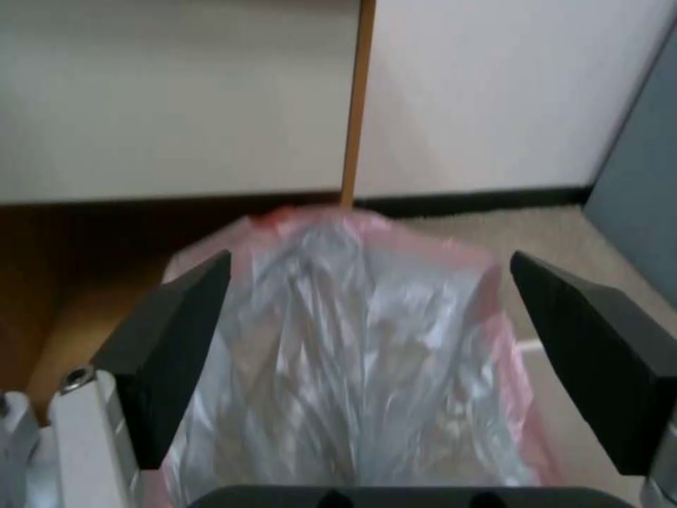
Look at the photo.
[INFO] d_depth(pixel <494, 61>, pixel <178, 109>): 40.3 cm
[INFO] further back: pixel <316, 96> or pixel <76, 274>: pixel <76, 274>
[INFO] depth to pixel <343, 39>: 28.2 cm
